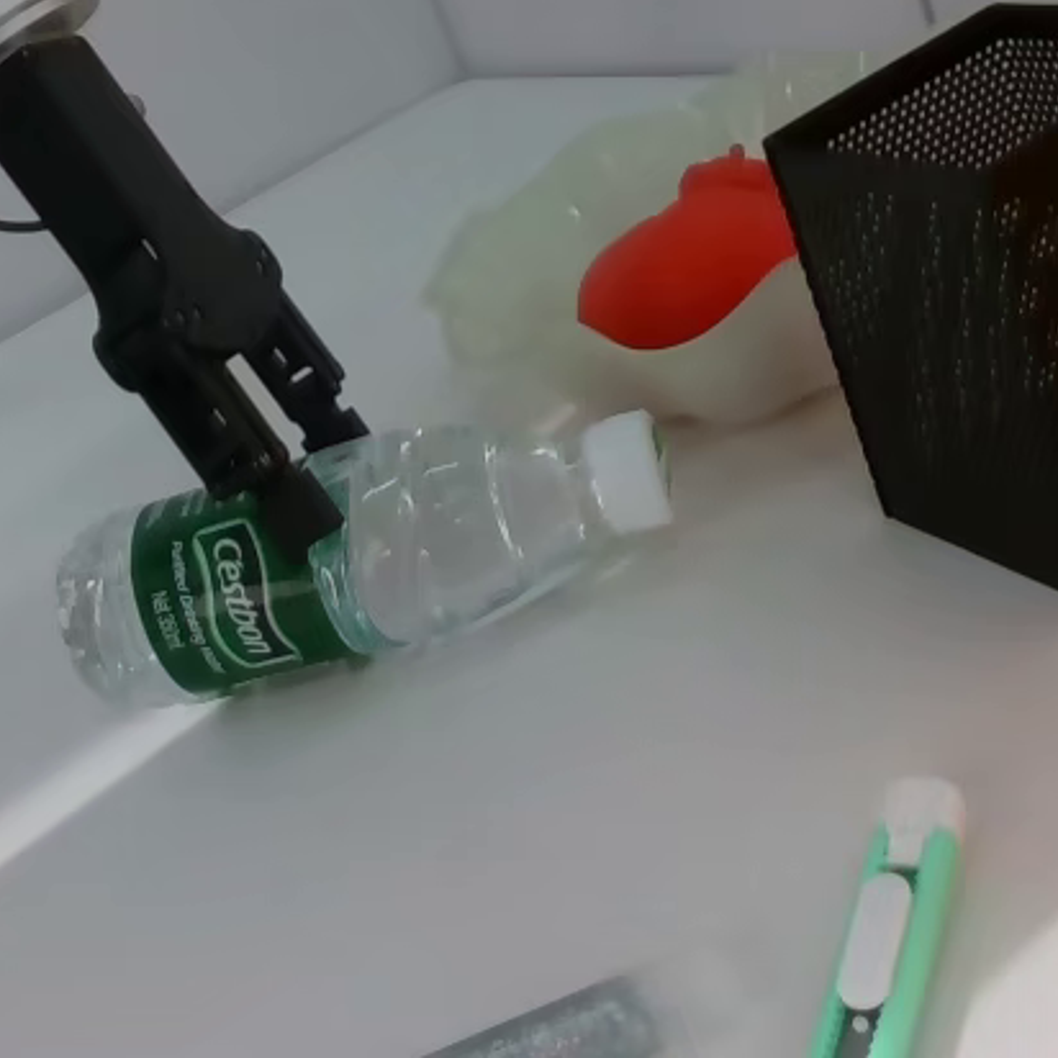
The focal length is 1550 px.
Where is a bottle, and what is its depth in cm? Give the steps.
Position in the image: (466, 520)
Edge pixels: (60, 628), (667, 471)
Size in the image = sqrt((667 - 60)^2 + (628 - 471)^2) = 627 px
Actual size: about 17.7 cm
Distance = focal length * actual size / size in the image = 1550 * 17.7 / 627 = 43.8 cm
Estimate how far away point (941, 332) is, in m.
0.343
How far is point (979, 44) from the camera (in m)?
0.377
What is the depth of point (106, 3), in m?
0.922
